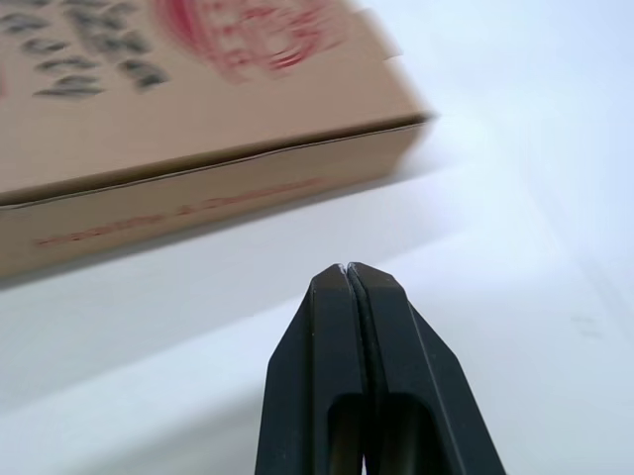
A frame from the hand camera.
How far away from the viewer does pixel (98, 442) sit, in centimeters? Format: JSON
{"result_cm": 11.7}
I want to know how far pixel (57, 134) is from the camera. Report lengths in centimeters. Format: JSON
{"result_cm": 11.3}
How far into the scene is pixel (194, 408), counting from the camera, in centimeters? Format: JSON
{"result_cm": 12.6}
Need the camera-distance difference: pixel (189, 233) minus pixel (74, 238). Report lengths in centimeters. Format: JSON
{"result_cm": 2.4}
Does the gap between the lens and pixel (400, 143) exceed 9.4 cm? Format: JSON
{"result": true}
